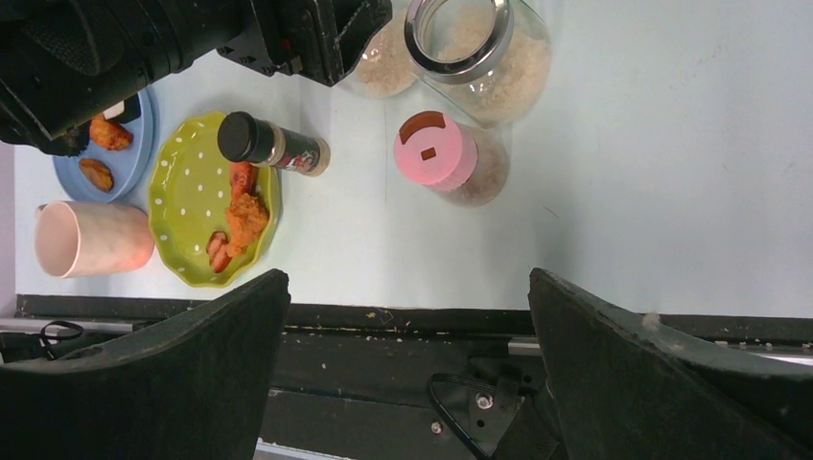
fingertips to the small pink-lidded container @ 450,158 under 0.25 m? Write 1 for yes and 0 for no.
=> 1
side-to-side offset of the green plate @ 190,191 from fingertips
Roughly is fine.
=> 0.26 m left
In gripper-forward terms, how far away is the green plate @ 190,191 from the tips? Roughly is fine.
=> 0.26 m
